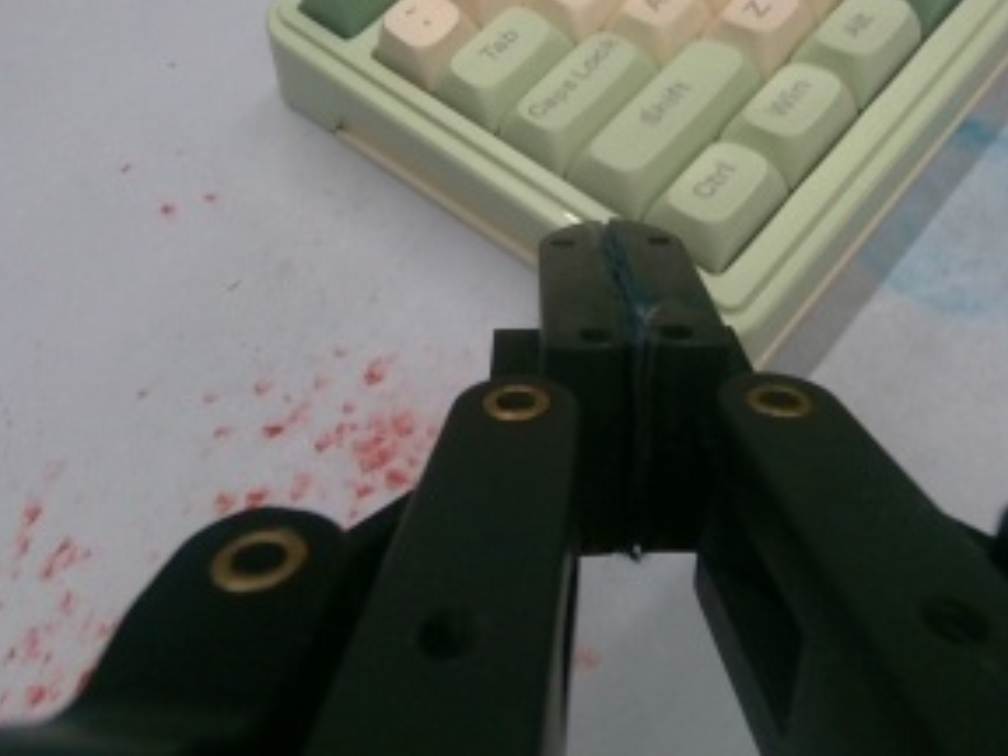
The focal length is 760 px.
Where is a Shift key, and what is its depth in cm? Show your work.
Location: (673, 117)
Endpoints: (600, 197), (735, 49)
Span in pixels = sqrt((735 - 600)^2 + (197 - 49)^2) = 200 px
Physical span ≈ 4.0 cm
Depth = focal length * physical span / span in pixels = 760 * 4.0 / 200 = 15.2 cm
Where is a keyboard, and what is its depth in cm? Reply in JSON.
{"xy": [701, 75], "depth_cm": 14.8}
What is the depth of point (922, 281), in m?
0.15
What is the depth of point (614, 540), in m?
0.09
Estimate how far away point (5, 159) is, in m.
0.22
